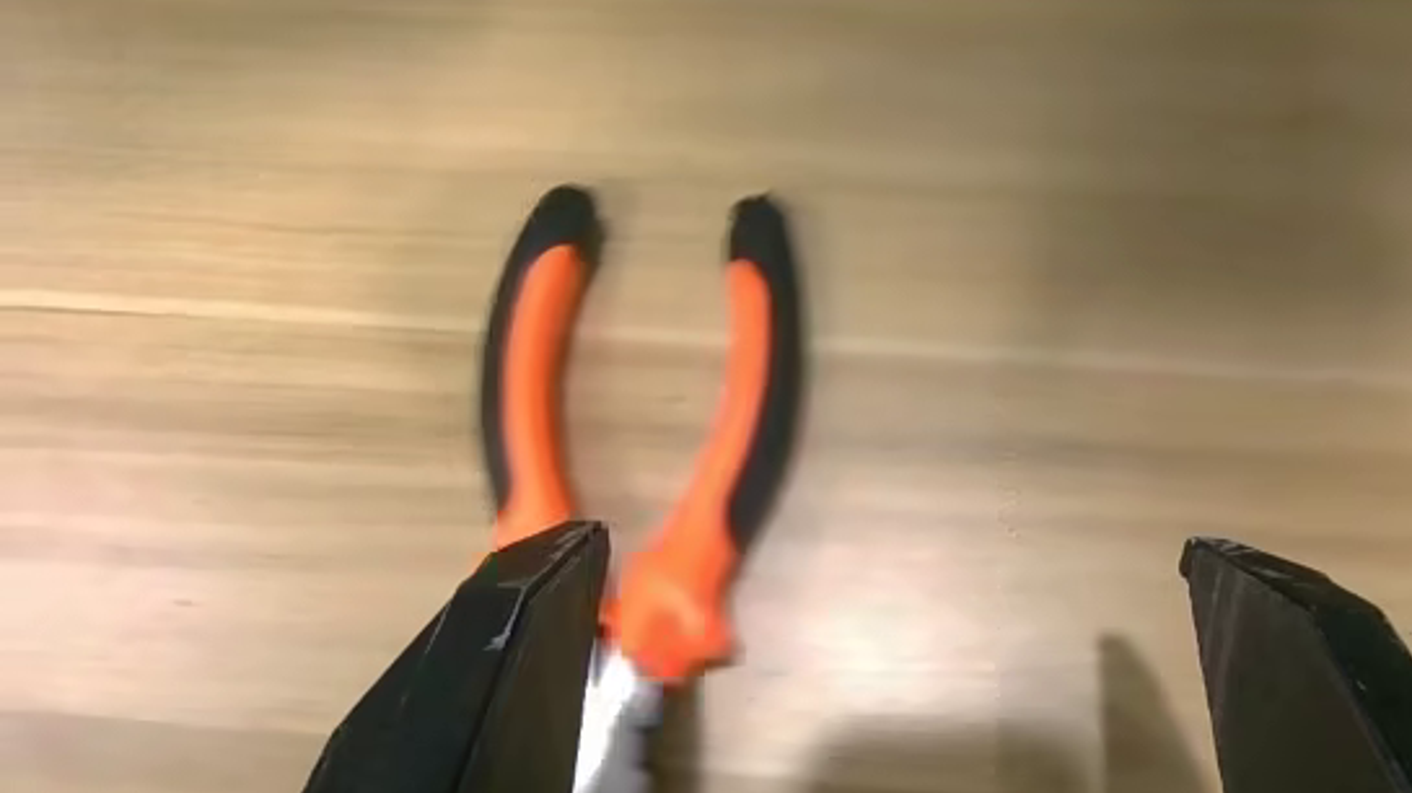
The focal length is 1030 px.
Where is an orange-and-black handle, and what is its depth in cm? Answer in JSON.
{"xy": [664, 620], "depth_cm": 17.7}
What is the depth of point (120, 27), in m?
0.23
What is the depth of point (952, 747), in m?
0.18
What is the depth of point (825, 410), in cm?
19.7
